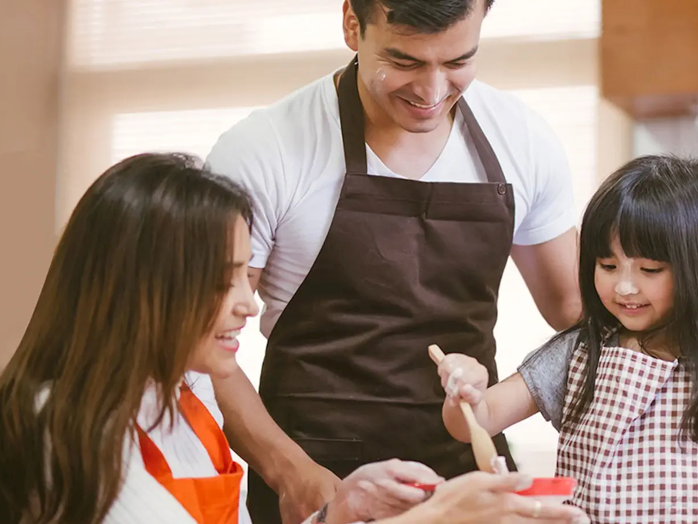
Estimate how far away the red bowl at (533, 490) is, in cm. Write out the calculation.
Edge pixels: (422, 490), (575, 483)
Real size ≈ 13.7 cm
Size in pixels = sqrt((575 - 422)^2 + (490 - 483)^2) = 153 px
Focal length ≈ 1320 px
Depth = focal length * real size / size in pixels = 1320 * 13.7 / 153 = 118.2 cm
